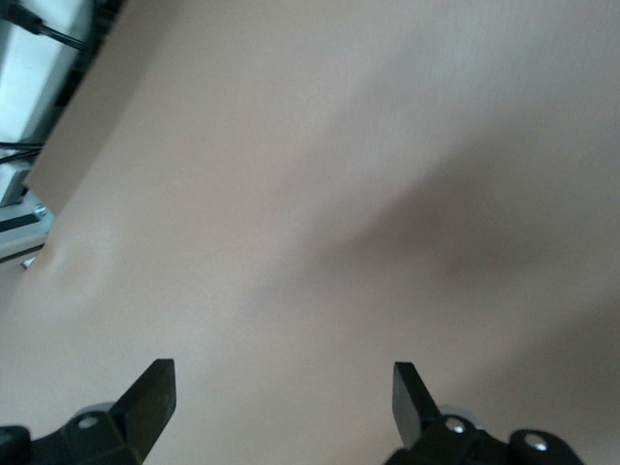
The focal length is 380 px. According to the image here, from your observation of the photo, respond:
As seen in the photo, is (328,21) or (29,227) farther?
(29,227)

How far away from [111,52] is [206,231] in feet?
0.472

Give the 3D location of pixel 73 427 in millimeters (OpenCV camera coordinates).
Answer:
(-67, 55, 104)

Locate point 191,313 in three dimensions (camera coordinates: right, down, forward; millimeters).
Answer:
(-102, 67, 315)

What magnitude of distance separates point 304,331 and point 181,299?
0.109 meters

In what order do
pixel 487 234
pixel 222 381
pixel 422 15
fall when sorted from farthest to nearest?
1. pixel 222 381
2. pixel 487 234
3. pixel 422 15

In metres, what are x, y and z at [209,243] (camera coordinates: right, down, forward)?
(-0.079, 0.007, 0.289)

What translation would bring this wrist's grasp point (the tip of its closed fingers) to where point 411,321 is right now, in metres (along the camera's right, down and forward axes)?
(0.079, 0.000, 0.094)

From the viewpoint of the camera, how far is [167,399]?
141mm

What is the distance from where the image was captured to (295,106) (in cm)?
23.8

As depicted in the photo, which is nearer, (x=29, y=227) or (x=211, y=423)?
(x=29, y=227)

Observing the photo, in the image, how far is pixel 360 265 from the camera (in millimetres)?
257

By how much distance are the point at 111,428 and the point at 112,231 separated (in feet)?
0.801

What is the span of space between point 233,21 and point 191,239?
0.157 metres

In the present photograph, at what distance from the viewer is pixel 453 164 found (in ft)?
0.721

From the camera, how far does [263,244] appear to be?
0.275 m

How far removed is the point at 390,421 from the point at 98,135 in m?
0.318

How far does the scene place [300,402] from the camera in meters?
0.309

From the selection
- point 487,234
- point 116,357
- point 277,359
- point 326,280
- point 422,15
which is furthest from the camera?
point 116,357

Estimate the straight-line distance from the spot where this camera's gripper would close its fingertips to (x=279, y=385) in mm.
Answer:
161

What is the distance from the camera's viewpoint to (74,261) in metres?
0.337

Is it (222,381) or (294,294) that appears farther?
(222,381)

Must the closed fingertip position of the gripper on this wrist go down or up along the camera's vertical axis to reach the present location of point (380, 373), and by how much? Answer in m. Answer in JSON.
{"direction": "down", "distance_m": 0.044}

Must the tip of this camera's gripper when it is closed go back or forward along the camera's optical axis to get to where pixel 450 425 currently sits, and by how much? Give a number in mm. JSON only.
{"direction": "back", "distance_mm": 60}

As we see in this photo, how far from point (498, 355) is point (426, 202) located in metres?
0.113

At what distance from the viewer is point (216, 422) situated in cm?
34.7

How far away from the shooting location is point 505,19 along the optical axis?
7.58 inches
